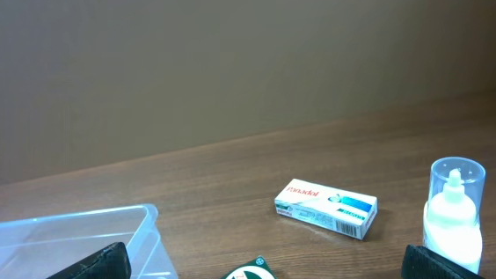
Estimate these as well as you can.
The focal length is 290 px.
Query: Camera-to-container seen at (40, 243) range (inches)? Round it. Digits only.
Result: 14
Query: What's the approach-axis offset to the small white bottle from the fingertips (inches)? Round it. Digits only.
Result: 3
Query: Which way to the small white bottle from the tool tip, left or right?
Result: right
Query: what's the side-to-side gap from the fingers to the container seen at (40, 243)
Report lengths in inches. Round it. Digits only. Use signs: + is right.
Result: -11
